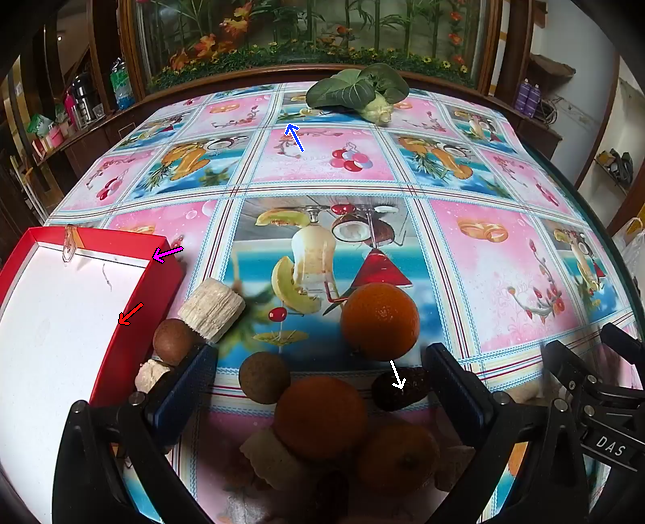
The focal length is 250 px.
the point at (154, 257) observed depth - 11 centimetres
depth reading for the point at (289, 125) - 27 centimetres
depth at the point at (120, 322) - 8 centimetres
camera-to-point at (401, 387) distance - 9 centimetres
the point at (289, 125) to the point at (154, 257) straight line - 25 centimetres
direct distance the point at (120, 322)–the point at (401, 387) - 12 centimetres
